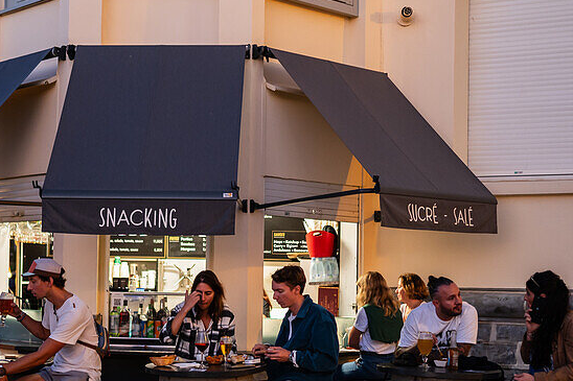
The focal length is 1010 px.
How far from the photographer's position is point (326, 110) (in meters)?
8.94

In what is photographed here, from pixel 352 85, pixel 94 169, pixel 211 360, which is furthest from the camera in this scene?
pixel 352 85

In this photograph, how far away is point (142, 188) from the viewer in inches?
316

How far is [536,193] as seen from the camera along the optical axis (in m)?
9.95

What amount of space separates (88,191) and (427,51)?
4.19 metres

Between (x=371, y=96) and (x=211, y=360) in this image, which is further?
(x=371, y=96)

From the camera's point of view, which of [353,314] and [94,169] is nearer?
[94,169]

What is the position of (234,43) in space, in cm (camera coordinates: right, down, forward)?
(-48, -135, 932)

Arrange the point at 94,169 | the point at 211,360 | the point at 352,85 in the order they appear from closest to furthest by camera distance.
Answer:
the point at 211,360 → the point at 94,169 → the point at 352,85

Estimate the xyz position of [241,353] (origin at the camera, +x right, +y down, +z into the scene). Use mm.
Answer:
(-329, 1187, 7289)

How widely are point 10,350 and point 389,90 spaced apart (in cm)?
448

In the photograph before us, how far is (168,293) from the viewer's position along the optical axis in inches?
357

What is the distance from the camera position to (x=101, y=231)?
306 inches

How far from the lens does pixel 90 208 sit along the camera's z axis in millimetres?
7814

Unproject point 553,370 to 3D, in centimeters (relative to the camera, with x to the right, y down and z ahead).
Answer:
(165, 112, 643)

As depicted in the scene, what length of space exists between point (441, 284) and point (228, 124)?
89.8 inches

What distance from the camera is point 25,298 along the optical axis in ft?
30.3

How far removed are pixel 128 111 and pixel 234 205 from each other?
59.8 inches

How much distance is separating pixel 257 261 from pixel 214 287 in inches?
63.1

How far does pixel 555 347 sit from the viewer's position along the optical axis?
645 centimetres

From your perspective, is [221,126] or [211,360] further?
[221,126]

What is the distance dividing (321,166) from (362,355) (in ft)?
6.54

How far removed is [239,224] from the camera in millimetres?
9035
